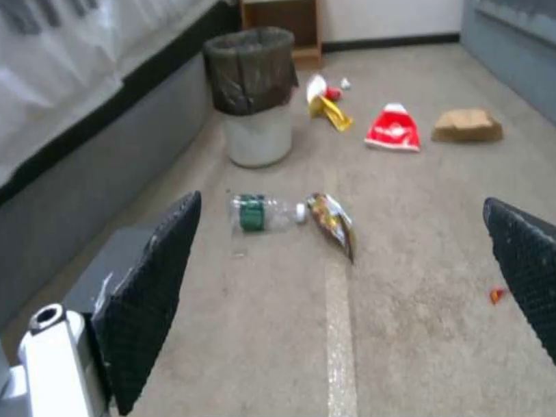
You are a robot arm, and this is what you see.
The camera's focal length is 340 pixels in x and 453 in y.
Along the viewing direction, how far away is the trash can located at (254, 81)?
862 millimeters.
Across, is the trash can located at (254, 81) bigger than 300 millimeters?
No.
